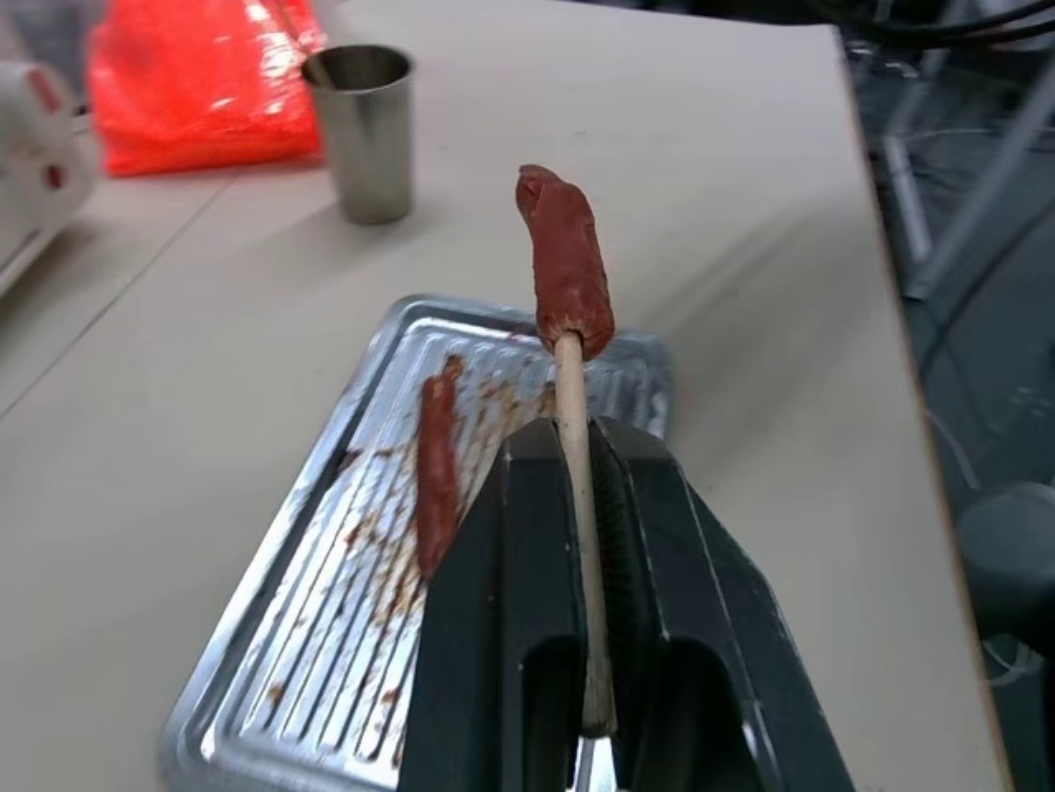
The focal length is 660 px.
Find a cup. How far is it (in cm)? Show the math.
Position in the image: (353, 144)
Edge pixels: (357, 45), (357, 223)
Size in pixels = 223 - 45 = 178 px
Actual size ~ 10.7 cm
Depth = focal length * actual size / size in pixels = 660 * 10.7 / 178 = 39.7 cm
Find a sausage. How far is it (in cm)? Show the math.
Position in the image: (572, 304)
Edge pixels: (533, 266), (600, 255)
Size in pixels = sqrt((600 - 533)**2 + (266 - 255)**2) = 68 px
Actual size ~ 1.3 cm
Depth = focal length * actual size / size in pixels = 660 * 1.3 / 68 = 12.6 cm
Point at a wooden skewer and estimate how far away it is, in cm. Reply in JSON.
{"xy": [599, 705], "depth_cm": 6.8}
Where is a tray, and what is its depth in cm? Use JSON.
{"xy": [294, 700], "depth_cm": 20.9}
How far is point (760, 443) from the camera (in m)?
0.288
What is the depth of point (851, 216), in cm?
42.2
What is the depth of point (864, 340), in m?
0.341
